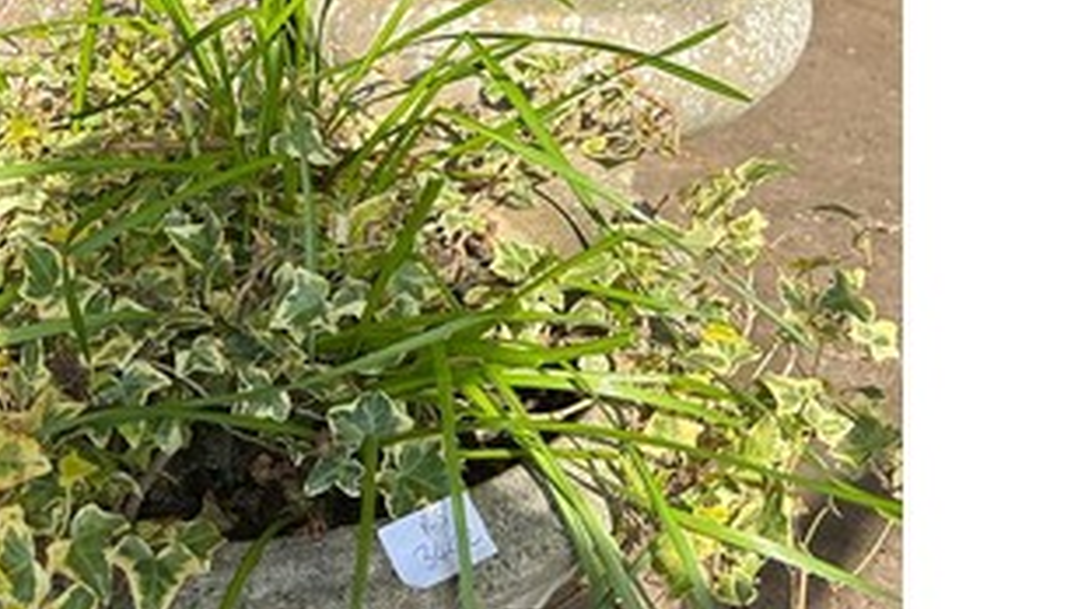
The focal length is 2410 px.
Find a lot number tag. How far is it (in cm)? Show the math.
Location: (432, 544)
Edge pixels: (386, 551), (488, 533)
Apparent size = sqrt((488 - 386)**2 + (551 - 533)**2) = 104 px
Actual size ~ 5.7 cm
Depth = focal length * actual size / apparent size = 2410 * 5.7 / 104 = 132.1 cm
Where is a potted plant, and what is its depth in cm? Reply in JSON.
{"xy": [239, 411], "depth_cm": 135.1}
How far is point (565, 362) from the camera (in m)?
1.41
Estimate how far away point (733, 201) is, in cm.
157.8
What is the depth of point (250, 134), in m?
1.50
